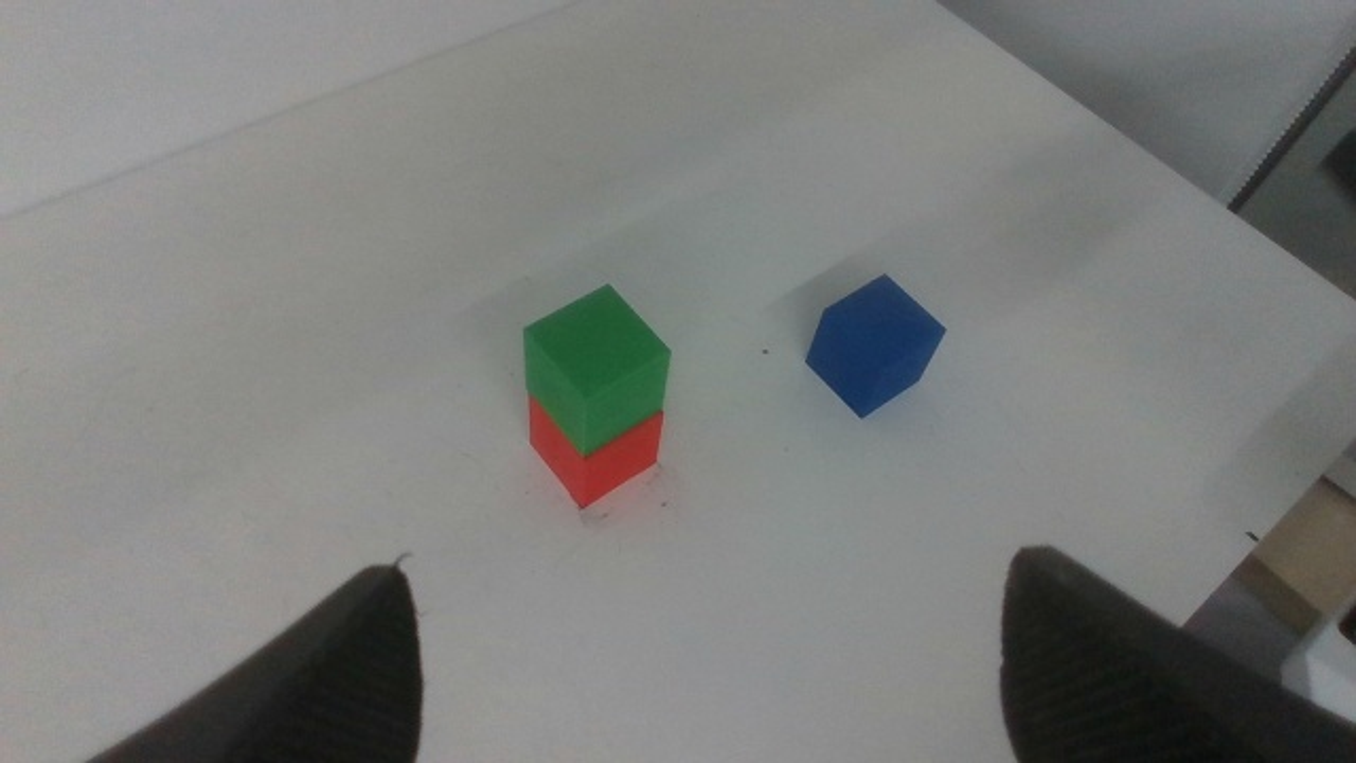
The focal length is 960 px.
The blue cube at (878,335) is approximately 6.8 cm in width.
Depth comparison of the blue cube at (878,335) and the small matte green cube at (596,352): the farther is the blue cube.
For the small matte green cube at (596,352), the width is 6.6 cm.
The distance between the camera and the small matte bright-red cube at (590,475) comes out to 48.8 cm.
